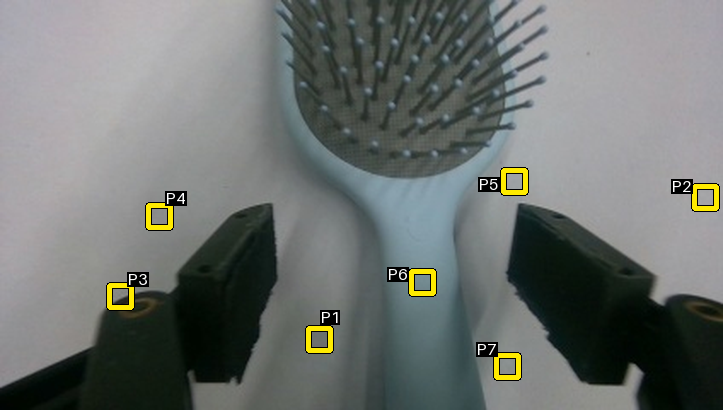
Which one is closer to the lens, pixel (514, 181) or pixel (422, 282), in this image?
Pixel (422, 282)
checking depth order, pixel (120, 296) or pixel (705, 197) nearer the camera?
Pixel (120, 296)
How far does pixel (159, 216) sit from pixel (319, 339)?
Roughly 0.061 m
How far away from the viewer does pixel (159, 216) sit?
Roughly 0.113 m
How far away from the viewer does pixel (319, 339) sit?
Roughly 0.108 m
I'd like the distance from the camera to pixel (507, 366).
Roughly 0.110 m
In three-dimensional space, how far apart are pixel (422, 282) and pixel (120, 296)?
Roughly 0.087 m
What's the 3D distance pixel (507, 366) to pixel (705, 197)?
Roughly 0.094 m
